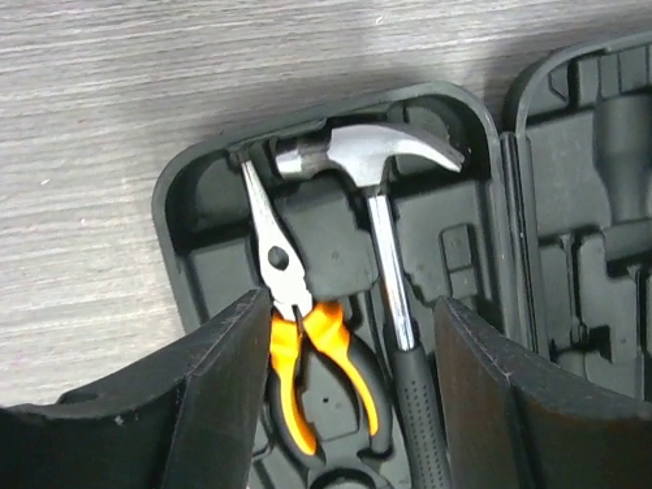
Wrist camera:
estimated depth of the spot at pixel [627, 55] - 22.0cm
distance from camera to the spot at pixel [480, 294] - 24.0cm
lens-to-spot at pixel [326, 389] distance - 25.3cm
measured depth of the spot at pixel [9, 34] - 20.7cm
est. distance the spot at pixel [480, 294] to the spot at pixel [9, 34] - 22.9cm
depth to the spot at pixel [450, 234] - 22.7cm
